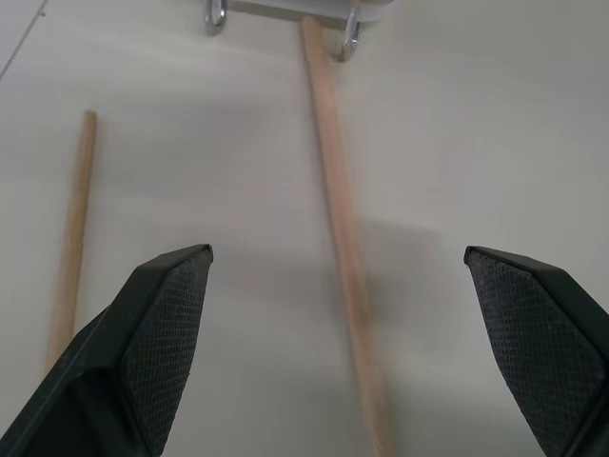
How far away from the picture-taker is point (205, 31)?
0.147 m

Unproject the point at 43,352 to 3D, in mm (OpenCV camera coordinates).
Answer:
(-84, 40, 120)

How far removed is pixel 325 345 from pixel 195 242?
5.3cm

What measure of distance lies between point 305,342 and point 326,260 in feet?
0.084

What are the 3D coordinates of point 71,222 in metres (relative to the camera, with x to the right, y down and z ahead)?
(-0.082, -0.003, 0.131)

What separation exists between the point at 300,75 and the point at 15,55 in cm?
12.2

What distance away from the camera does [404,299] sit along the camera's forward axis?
4.38 inches

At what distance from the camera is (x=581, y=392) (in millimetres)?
61

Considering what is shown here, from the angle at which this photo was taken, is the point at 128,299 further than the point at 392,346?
No

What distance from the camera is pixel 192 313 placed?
0.085 m

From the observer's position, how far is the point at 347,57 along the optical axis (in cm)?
13.5

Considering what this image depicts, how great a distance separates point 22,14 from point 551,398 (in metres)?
0.228

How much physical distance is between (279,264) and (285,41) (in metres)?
0.084

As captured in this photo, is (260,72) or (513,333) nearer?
(513,333)

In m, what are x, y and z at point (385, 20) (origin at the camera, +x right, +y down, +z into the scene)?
(0.030, -0.077, 0.136)

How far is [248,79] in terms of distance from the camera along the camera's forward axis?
138mm

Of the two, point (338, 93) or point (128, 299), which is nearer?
point (128, 299)

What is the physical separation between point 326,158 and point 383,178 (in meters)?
0.020

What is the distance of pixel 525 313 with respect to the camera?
0.075 meters

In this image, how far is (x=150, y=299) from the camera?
0.221 feet

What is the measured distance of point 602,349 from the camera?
0.058m
